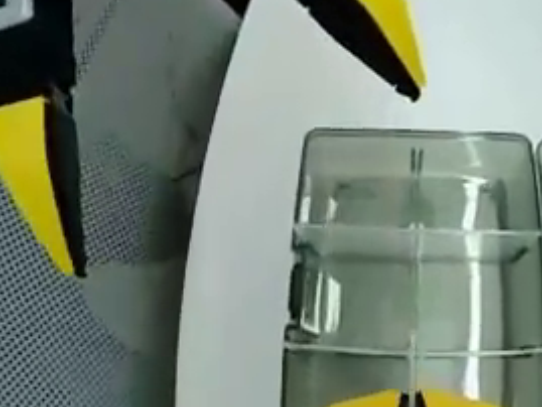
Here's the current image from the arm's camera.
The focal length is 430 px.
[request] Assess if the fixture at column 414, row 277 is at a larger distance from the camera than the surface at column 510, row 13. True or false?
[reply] False.
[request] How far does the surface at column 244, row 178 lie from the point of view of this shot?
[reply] That's 273 millimetres.
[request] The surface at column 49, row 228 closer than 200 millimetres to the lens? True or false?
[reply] True.
